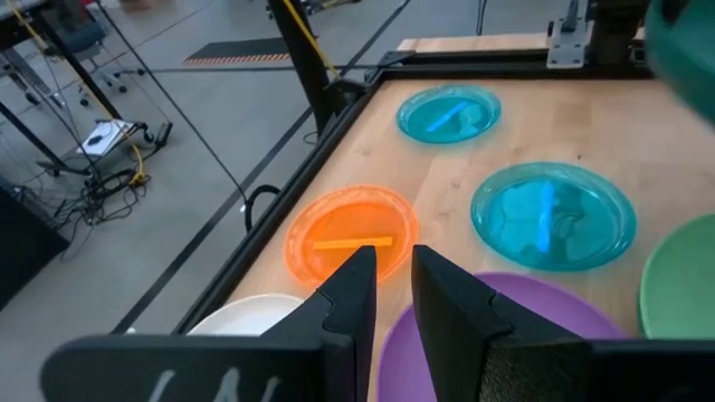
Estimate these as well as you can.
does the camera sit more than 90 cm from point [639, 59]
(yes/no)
No
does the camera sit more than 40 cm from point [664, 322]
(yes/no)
No
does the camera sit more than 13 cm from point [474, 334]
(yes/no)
No
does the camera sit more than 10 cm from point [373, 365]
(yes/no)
Yes
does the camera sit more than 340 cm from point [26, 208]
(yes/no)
No
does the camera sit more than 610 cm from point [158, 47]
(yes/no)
No
